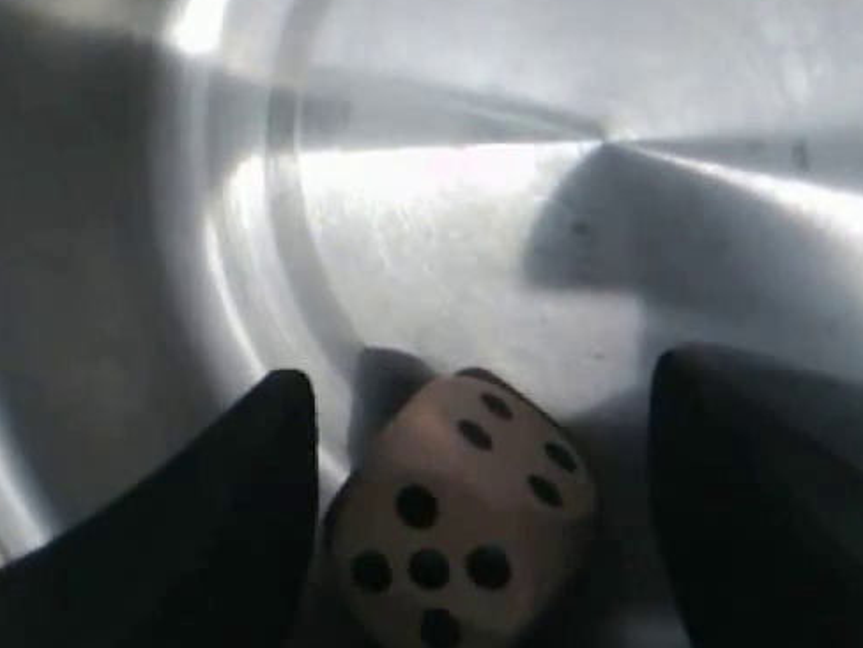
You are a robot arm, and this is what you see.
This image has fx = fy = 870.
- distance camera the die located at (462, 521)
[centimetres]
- About 10.7 centimetres from the camera.
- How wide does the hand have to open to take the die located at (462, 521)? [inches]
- Maybe 1.1 inches.
